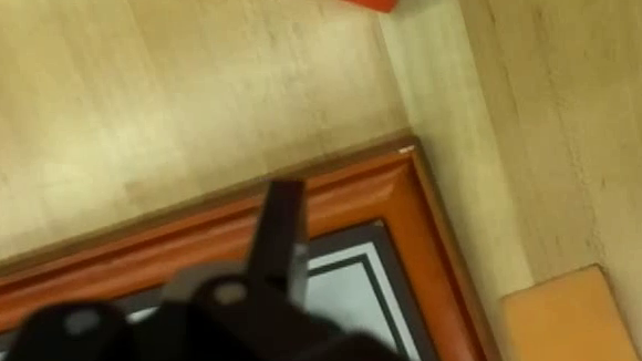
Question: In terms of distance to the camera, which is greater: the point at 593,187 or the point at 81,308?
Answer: point at 593,187

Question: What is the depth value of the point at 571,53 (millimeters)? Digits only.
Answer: 256

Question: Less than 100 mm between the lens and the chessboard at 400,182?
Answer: no

